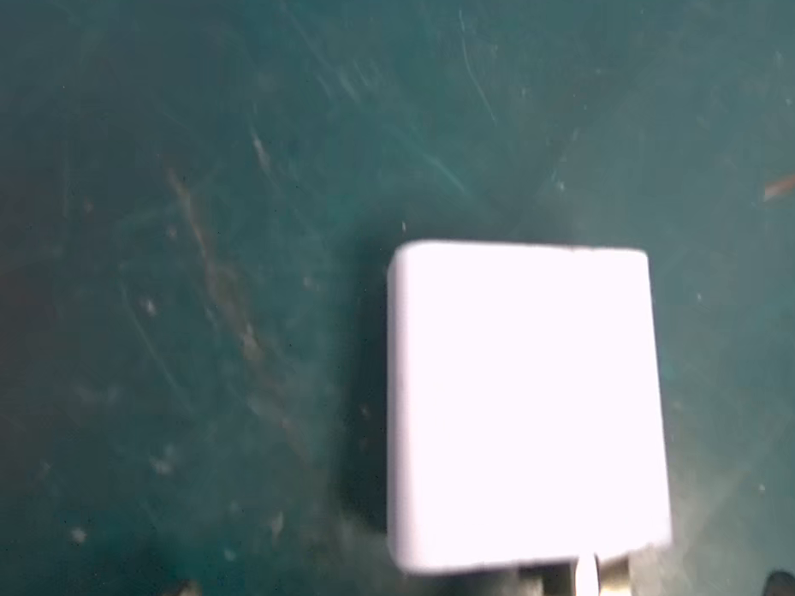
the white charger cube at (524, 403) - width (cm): 4.8
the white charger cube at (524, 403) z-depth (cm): 9.7
